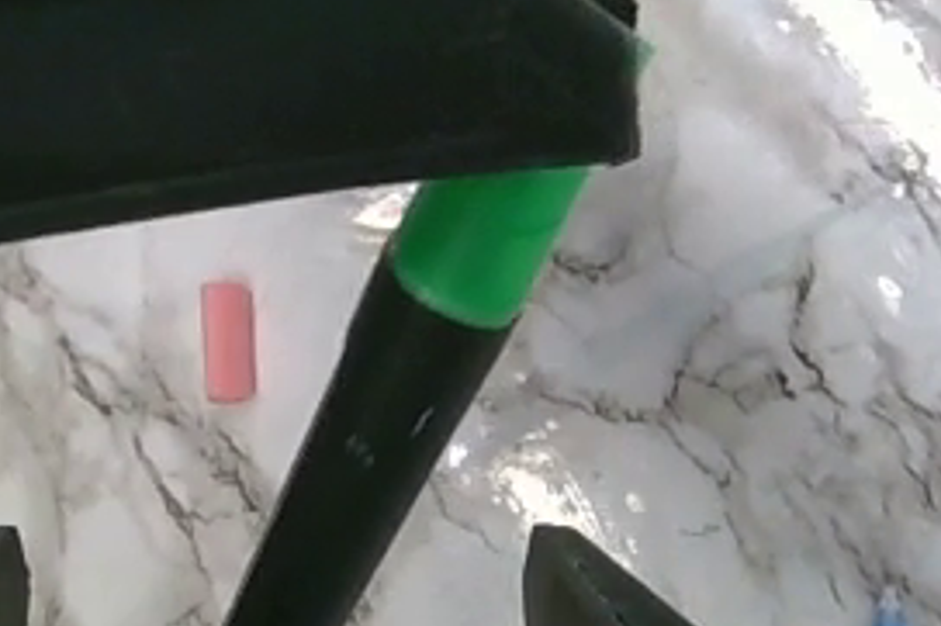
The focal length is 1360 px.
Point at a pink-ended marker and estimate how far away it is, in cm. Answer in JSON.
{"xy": [230, 313], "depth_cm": 35.5}
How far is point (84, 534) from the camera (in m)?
0.38
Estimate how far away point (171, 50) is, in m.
0.13
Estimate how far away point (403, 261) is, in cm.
14.3
